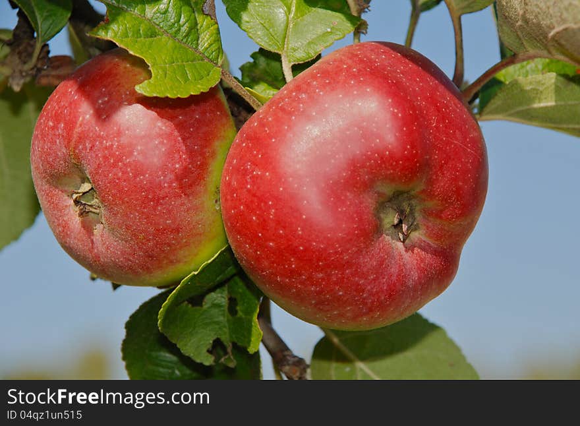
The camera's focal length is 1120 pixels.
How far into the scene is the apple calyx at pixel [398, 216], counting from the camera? 31.1 cm
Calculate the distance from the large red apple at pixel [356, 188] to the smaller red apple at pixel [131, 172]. 6.4 cm
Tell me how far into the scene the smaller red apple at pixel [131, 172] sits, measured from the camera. 31.3 cm
